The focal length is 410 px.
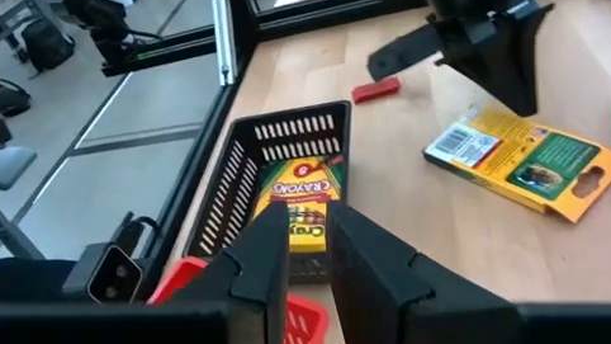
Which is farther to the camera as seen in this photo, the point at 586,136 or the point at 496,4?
the point at 586,136

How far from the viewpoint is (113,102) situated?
261.8 cm

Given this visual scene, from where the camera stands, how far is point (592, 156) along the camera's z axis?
0.302m

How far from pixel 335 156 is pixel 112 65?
51.2 centimetres

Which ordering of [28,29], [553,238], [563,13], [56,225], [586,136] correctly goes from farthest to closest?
[28,29] > [56,225] > [563,13] > [586,136] > [553,238]

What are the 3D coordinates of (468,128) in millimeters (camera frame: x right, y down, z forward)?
(137, -37, 358)

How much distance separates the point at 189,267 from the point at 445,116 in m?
0.264

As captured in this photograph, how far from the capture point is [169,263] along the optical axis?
0.360 meters

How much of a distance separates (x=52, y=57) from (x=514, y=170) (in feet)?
12.921

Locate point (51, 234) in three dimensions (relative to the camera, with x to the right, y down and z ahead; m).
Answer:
(-1.172, 0.288, 1.809)

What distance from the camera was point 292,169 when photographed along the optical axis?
36.9 centimetres

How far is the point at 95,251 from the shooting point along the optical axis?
0.302m

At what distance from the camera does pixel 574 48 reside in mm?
406

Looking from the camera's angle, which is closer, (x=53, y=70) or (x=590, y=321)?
(x=590, y=321)

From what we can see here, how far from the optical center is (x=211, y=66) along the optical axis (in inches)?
101.57

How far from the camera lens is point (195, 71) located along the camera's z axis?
259.7 cm

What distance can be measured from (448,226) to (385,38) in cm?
29.7
